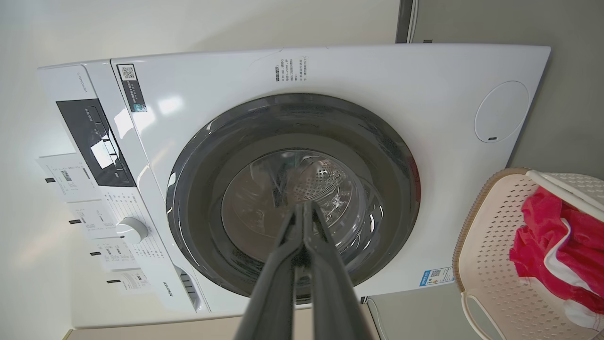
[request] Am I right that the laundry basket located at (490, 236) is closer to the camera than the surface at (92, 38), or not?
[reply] yes
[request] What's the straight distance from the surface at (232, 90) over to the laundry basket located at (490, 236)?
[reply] About 526 millimeters, straight-line.
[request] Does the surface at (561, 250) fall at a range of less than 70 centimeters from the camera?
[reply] yes
